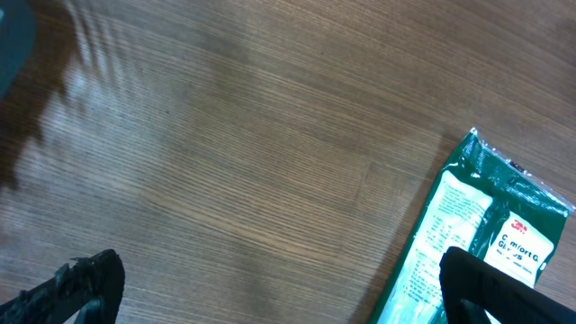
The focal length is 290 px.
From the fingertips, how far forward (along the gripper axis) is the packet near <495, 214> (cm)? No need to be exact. 15 centimetres forward.
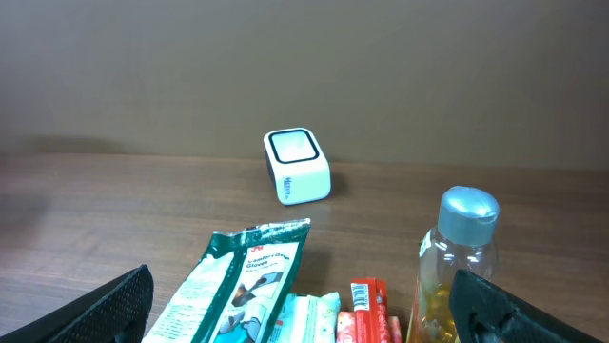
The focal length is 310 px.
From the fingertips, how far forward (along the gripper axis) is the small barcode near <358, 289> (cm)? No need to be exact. 14 centimetres forward.
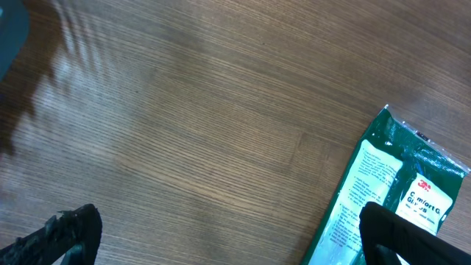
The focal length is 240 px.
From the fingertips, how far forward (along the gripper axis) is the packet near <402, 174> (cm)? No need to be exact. 15 centimetres forward.
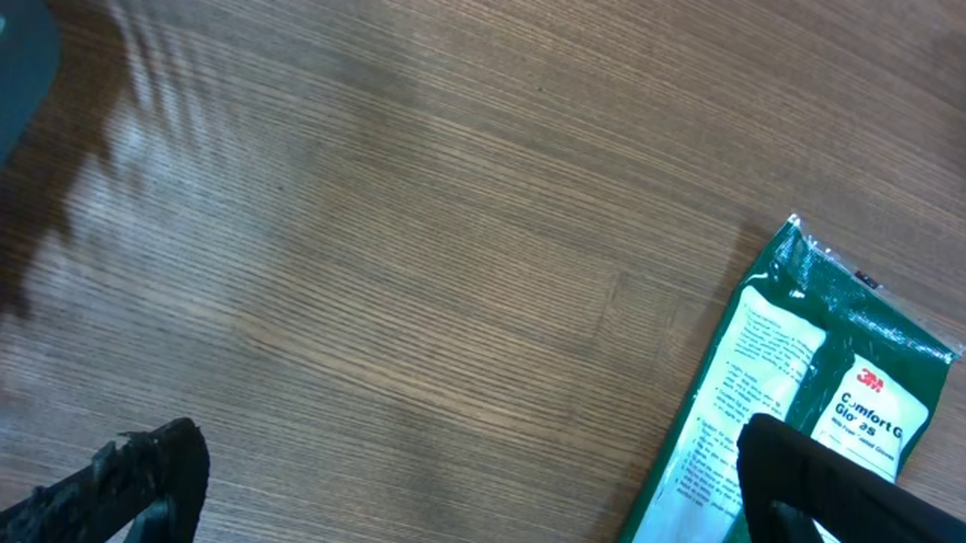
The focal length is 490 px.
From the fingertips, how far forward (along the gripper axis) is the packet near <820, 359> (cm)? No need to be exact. 15 centimetres forward.
